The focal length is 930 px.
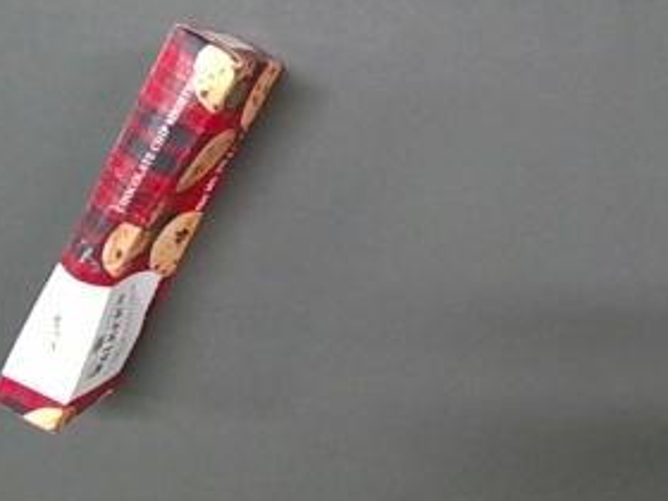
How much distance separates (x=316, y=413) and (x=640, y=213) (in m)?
0.230

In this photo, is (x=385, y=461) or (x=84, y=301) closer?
(x=84, y=301)

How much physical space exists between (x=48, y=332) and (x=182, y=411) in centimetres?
11.5

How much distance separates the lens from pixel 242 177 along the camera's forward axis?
549 mm

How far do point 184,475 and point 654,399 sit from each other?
11.59 inches

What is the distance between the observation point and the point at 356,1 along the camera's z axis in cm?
52.4

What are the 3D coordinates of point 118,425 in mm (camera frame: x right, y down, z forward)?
(-130, 108, 586)

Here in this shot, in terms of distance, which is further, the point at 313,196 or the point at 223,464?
the point at 223,464

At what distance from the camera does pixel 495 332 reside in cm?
55.0

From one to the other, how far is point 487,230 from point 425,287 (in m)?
0.050

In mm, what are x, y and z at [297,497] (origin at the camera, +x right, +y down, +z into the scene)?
(-22, 154, 584)

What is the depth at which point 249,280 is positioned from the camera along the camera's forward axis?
0.561m

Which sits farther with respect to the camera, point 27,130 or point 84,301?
point 27,130

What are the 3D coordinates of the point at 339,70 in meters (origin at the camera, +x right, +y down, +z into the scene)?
(0.004, -0.102, 0.531)

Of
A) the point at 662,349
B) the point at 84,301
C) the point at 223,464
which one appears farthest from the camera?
the point at 223,464

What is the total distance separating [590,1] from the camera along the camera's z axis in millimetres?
510

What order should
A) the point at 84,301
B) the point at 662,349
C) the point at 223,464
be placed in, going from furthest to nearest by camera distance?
the point at 223,464, the point at 662,349, the point at 84,301

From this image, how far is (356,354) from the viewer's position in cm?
56.2

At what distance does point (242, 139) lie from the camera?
52.1 cm

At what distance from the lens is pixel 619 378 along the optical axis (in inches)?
21.54

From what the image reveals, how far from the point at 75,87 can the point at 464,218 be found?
0.234m

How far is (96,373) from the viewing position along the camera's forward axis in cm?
51.9

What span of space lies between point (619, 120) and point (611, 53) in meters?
0.038
